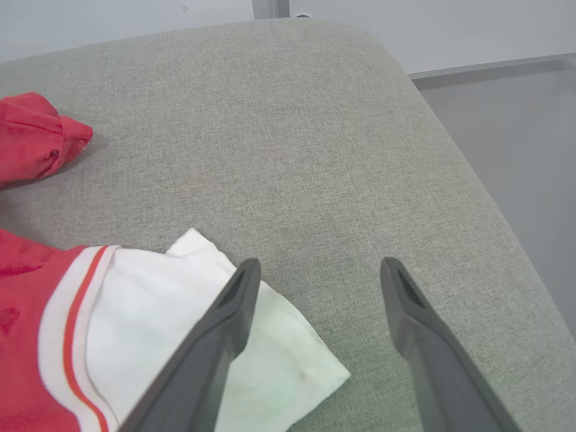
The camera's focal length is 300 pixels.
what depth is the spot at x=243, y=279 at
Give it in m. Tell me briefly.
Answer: From the viewpoint of this photo, the spot at x=243, y=279 is 0.094 metres away.
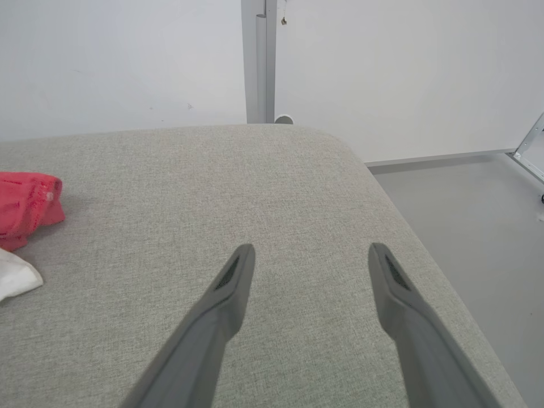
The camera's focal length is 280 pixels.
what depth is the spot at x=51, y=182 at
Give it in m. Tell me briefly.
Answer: From the viewpoint of this photo, the spot at x=51, y=182 is 0.230 metres away.
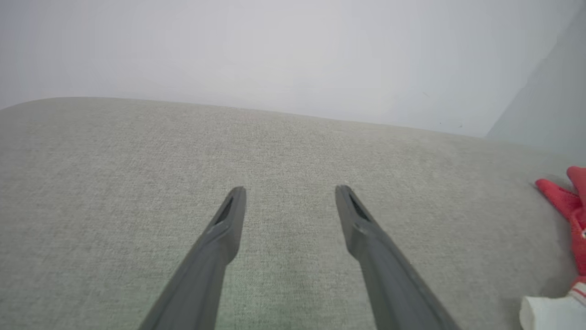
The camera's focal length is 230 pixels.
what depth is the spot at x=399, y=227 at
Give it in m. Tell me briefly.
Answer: From the viewpoint of this photo, the spot at x=399, y=227 is 0.185 metres away.
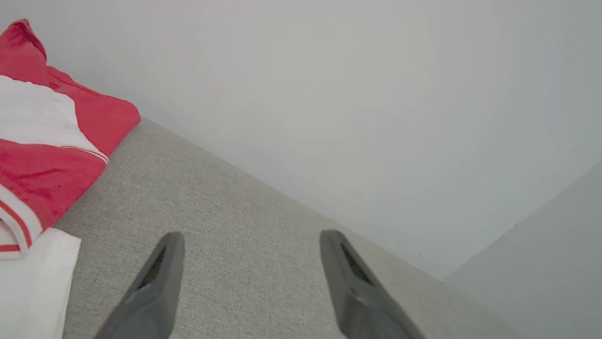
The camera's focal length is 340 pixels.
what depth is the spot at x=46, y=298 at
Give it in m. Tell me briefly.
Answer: From the viewpoint of this photo, the spot at x=46, y=298 is 0.172 metres away.
